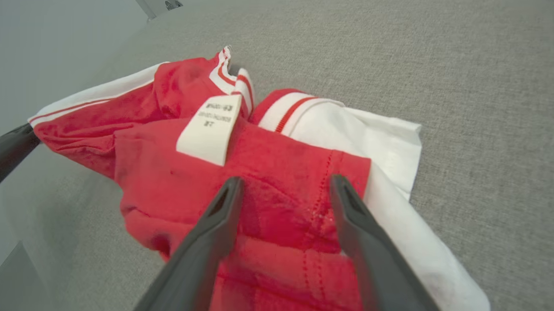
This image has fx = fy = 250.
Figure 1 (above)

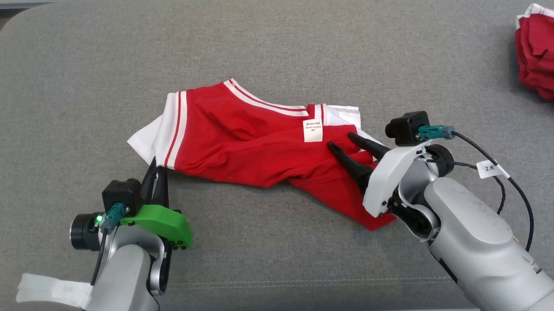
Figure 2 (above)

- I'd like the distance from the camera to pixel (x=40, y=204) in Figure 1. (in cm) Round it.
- 29 cm from the camera.
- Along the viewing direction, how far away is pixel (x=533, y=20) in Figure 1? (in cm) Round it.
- 17 cm or so.
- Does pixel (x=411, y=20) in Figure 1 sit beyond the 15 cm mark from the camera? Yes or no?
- Yes.
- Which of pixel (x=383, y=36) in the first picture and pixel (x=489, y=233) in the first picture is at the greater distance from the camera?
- Pixel (x=383, y=36) in the first picture, I'd say.
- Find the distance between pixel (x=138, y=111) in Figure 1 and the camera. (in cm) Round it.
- Looks like 22 cm.
